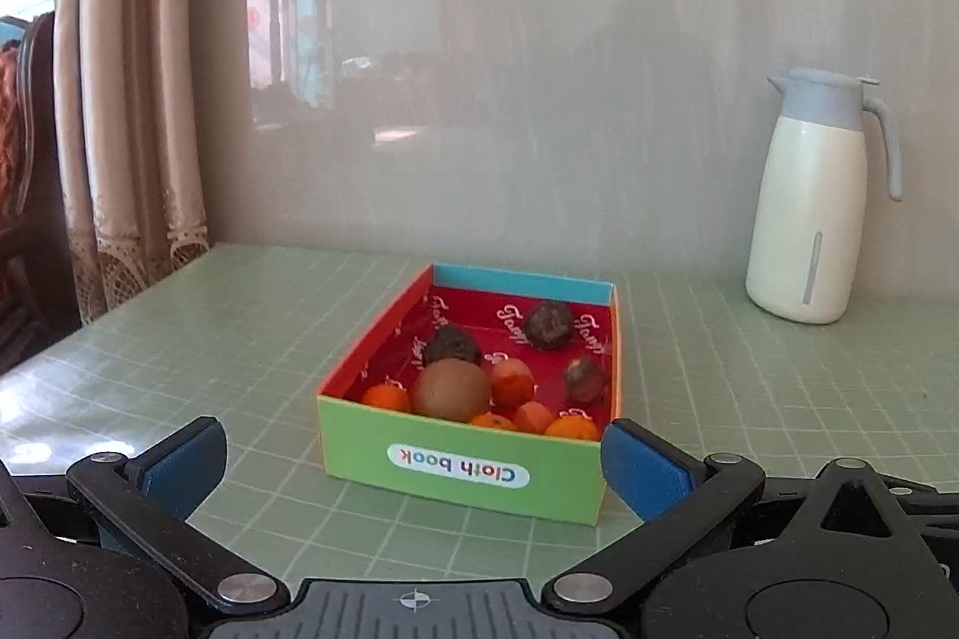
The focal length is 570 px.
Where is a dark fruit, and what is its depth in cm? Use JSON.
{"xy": [550, 324], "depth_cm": 46.2}
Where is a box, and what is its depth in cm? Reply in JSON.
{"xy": [417, 456], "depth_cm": 29.5}
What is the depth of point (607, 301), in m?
0.463
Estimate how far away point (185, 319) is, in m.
0.528
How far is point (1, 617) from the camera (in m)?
0.044
